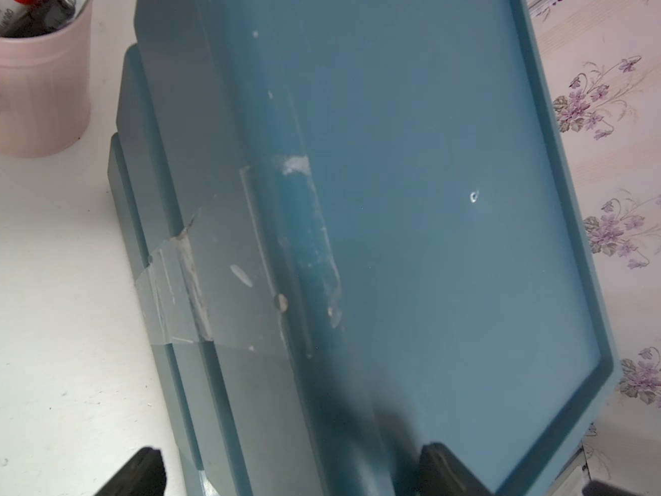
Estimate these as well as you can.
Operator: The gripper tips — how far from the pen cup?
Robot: 21.7 centimetres
